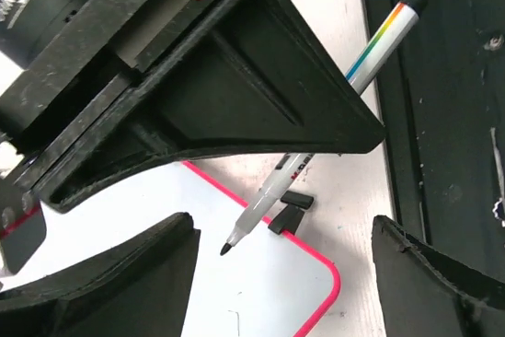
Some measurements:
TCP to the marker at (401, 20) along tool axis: 6.6 cm
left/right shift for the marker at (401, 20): right: 4.6 cm
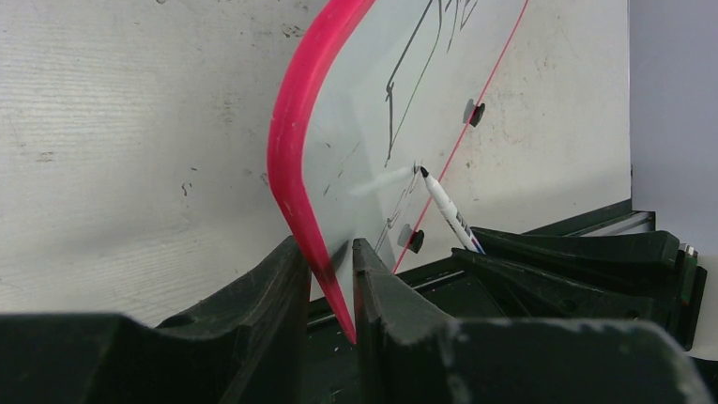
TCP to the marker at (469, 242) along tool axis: 7.6 cm
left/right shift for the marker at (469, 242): right: 9.4 cm
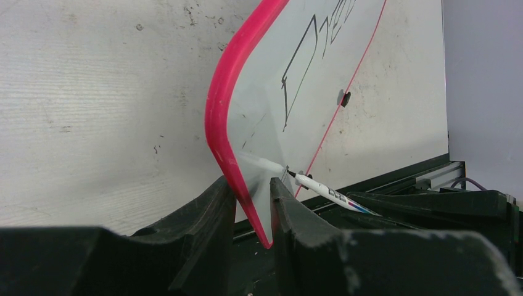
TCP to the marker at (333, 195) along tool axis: 4.4 cm
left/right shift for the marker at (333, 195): right: 7.3 cm
